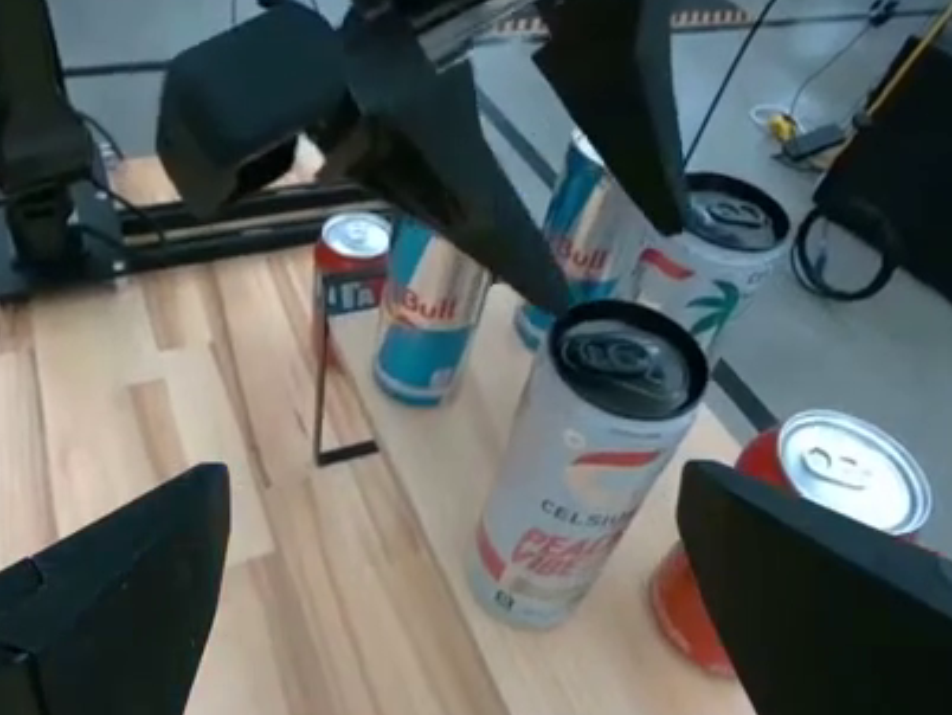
Q: If this photo were rotated 180 degrees, which would then sit nearer the bottom edge, the red can at (827,455) or the white can at (706,268)?
a. the white can
b. the red can
A: a
Q: Which direction, right or left in the image, do you nudge the white can at (706,268) to move it nearer the blue can at (436,280)?
a. right
b. left
A: b
Q: If the photo is flipped horizontally, on which side of the white can at (706,268) would the blue can at (436,280) appear: left or right?
a. left
b. right
A: b
